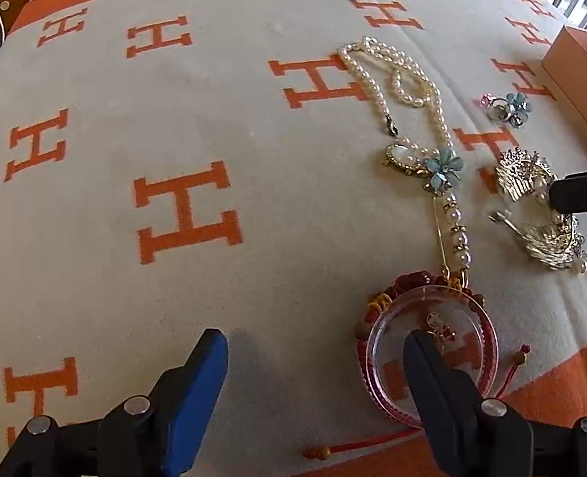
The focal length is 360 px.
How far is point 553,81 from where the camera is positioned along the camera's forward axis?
225mm

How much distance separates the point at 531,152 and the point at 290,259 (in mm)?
169

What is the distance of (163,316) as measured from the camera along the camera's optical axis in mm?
135

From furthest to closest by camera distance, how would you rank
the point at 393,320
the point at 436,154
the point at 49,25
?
the point at 49,25
the point at 436,154
the point at 393,320

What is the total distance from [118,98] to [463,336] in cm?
22.3

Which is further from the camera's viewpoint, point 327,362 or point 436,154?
point 436,154

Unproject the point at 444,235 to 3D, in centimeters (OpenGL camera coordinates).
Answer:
(7.1, 0.2, -15.6)

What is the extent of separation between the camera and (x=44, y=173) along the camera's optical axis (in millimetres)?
159

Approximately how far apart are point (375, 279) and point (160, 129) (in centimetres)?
13.2

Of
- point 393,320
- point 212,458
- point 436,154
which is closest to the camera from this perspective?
point 212,458

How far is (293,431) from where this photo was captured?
0.120m

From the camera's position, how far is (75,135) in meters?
0.170

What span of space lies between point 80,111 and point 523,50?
0.354 m

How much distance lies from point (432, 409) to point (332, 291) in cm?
6.9

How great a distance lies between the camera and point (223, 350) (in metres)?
0.118

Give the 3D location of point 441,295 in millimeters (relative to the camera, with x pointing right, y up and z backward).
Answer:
(61, -24, -137)

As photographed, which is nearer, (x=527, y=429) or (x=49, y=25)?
(x=527, y=429)

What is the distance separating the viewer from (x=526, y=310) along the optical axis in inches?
5.61

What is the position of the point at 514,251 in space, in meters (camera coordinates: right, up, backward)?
(0.112, -0.006, -0.155)

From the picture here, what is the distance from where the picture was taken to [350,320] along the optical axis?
0.454 ft

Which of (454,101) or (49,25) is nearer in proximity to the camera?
(454,101)

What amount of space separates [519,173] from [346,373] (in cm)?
15.0

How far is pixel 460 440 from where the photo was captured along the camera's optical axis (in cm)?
6.4
